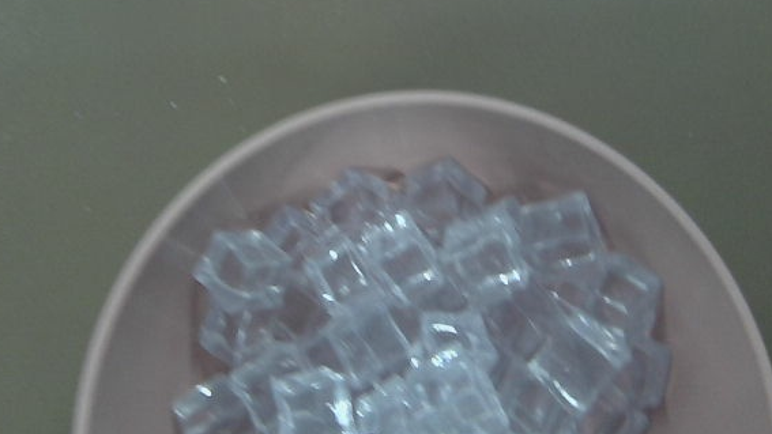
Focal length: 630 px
Nudging the pink bowl at [722, 410] so it sits nearer the image's vertical centre line means moving it which way, right or left?
Answer: Left.
Which half of the picture would contain the ice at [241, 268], right or left, after a flip that keeps the top and bottom edges where they are?
Answer: Right.
Moving the ice which way, left or right, would make it more off-centre in the picture?
Answer: Left.
